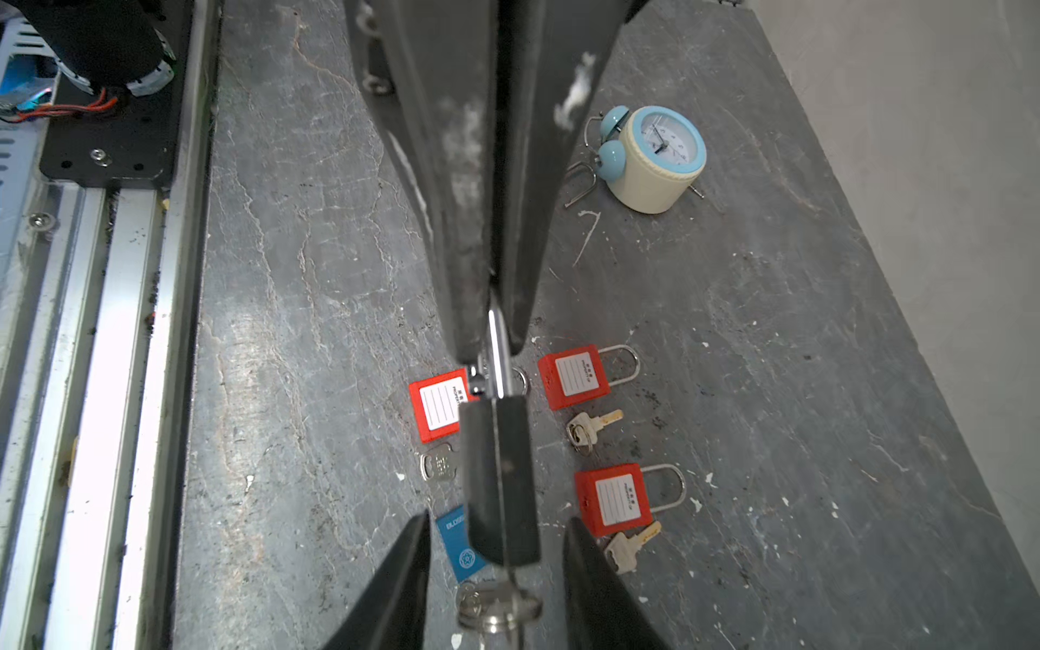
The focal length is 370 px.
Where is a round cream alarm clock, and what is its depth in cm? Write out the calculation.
Position in the image: (656, 163)
Endpoints: (604, 116), (686, 189)
Size in the image = √((686 - 604)² + (189 - 116)²) = 110 px
Real size ≈ 10.3 cm
Depth = focal length · real size / size in the image = 370 · 10.3 / 110 = 34.6 cm
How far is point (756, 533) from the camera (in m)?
0.299
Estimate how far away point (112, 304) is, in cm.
23.9
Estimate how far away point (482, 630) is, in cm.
7.8
